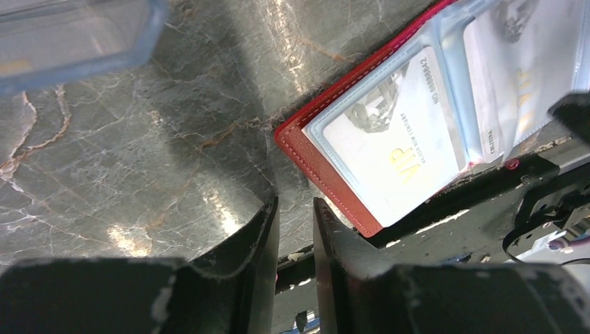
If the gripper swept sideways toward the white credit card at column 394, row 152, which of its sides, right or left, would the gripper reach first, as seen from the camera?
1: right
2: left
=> 2
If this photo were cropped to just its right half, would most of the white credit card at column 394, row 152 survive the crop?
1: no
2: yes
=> 2
